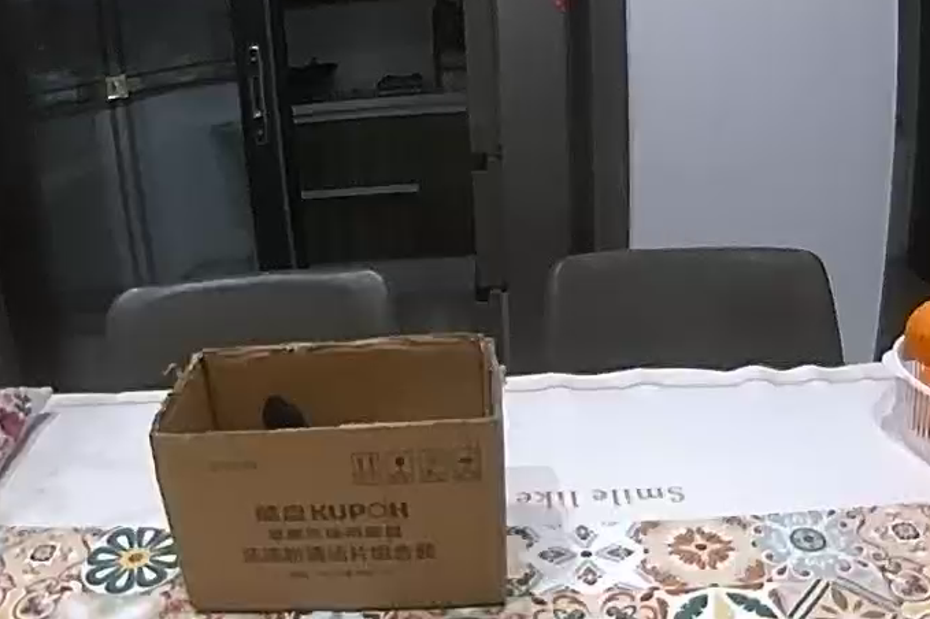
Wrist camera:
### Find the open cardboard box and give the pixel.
x=336, y=516

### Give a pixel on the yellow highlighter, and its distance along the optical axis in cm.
I don't see any yellow highlighter in this image.

